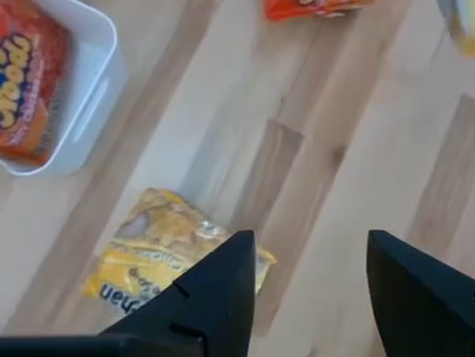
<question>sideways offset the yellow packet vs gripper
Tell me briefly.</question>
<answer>Something like 97 mm to the left.</answer>
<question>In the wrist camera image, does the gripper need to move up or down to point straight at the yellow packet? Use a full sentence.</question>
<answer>It has to go down to point at the yellow packet.</answer>
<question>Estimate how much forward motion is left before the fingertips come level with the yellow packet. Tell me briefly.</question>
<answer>Roughly 216 mm.</answer>
